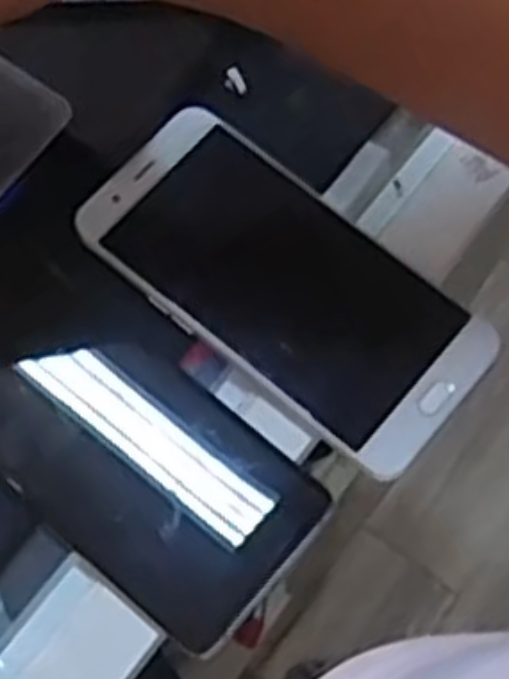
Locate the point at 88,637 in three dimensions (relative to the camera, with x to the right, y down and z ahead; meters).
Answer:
(-0.056, 0.100, 0.362)

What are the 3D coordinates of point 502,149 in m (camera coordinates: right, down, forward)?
(0.078, -0.060, 0.357)

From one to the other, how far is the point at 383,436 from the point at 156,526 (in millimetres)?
89

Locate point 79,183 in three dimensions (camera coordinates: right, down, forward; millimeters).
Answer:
(-66, -59, 409)

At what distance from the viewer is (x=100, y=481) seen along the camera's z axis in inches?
14.66

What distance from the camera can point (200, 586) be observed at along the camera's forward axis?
1.181 ft

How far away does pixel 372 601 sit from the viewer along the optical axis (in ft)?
4.61

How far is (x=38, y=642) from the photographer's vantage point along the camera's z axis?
36.3cm

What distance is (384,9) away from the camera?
12.49 inches

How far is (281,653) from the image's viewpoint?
1.38 meters

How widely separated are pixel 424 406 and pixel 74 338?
0.13m

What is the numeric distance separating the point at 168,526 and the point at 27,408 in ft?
0.22

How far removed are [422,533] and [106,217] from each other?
110.5cm

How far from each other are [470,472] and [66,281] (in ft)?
3.85

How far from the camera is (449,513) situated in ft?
4.89

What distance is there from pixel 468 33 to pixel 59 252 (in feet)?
0.54

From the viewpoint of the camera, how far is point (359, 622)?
1.40m

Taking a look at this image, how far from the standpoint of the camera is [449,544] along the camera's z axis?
1434 mm
